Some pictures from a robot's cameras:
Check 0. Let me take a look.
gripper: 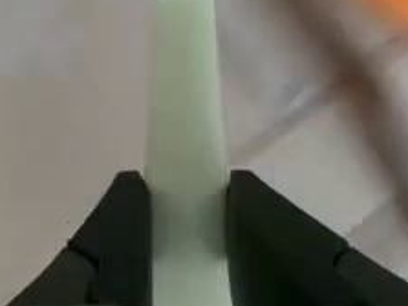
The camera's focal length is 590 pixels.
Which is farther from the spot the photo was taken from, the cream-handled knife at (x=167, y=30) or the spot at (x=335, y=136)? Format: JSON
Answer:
{"value": "spot at (x=335, y=136)"}
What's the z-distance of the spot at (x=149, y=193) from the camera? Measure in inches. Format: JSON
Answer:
{"value_in": 3.8}
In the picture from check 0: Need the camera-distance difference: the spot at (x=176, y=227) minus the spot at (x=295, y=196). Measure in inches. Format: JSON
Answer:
{"value_in": -4.7}
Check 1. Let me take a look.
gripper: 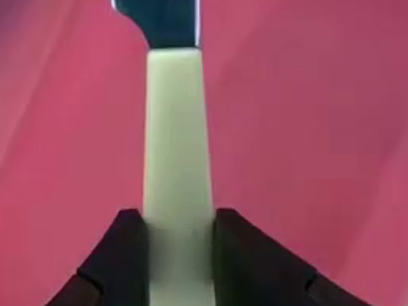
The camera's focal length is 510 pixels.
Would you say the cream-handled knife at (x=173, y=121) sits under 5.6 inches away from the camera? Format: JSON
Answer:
{"value": true}
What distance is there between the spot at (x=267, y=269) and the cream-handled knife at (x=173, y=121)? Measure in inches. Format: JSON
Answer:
{"value_in": 1.4}
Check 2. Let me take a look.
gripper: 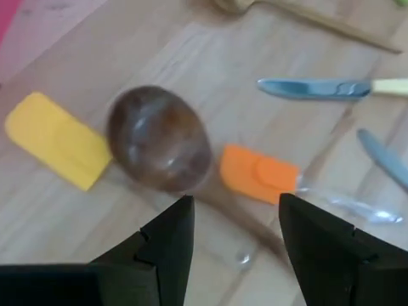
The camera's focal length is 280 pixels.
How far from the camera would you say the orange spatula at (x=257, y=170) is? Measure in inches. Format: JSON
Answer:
{"value_in": 7.8}
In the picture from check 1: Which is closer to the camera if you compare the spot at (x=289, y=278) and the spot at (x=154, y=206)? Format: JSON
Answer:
{"value": "spot at (x=289, y=278)"}
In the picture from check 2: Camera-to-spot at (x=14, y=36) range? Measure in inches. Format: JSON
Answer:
{"value_in": 6.7}
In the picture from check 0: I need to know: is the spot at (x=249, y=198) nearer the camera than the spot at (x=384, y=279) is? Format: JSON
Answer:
{"value": false}
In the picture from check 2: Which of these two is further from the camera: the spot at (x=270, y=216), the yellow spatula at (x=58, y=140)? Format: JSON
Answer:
{"value": "spot at (x=270, y=216)"}
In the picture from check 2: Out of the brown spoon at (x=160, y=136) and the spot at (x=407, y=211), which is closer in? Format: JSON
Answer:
{"value": "brown spoon at (x=160, y=136)"}
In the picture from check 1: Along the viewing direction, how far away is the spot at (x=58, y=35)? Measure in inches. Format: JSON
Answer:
{"value_in": 9.7}
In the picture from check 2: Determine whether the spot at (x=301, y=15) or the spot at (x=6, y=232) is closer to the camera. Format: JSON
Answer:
{"value": "spot at (x=6, y=232)"}
